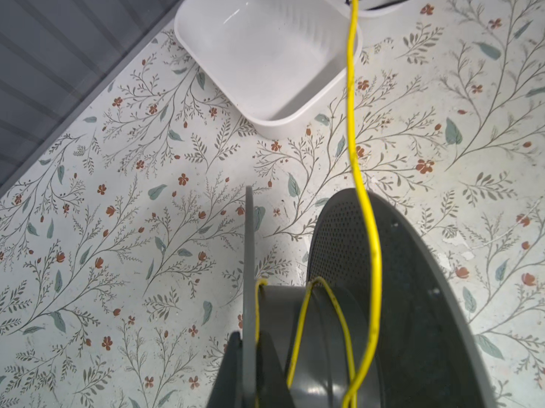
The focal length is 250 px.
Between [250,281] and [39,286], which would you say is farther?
[39,286]

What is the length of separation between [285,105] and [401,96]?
0.147 m

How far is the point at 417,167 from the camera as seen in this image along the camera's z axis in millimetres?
317

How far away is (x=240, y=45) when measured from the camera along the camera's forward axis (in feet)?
1.271

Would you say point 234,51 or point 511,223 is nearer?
point 511,223

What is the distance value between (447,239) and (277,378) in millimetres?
295

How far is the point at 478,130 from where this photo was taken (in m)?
0.317

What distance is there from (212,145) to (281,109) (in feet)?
0.364

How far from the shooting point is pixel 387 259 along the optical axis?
117 millimetres

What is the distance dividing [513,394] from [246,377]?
0.328 metres

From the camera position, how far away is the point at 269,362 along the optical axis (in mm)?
77

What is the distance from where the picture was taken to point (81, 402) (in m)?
0.312

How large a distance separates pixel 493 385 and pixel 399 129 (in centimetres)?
26.6

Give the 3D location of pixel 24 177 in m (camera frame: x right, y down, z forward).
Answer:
(-0.443, -0.044, 0.404)

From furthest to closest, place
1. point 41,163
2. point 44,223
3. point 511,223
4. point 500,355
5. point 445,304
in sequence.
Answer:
point 41,163 → point 44,223 → point 511,223 → point 500,355 → point 445,304

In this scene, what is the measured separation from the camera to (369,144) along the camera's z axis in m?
0.331

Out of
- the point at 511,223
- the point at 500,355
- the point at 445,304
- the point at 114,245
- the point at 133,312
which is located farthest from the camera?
the point at 114,245

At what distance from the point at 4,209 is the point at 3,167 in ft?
0.265

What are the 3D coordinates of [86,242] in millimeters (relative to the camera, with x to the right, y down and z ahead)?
(-289, 56, 361)

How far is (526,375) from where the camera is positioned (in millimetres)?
264

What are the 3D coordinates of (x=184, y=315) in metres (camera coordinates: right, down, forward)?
(-0.117, 0.137, 0.318)

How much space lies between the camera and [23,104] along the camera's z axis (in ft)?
1.255
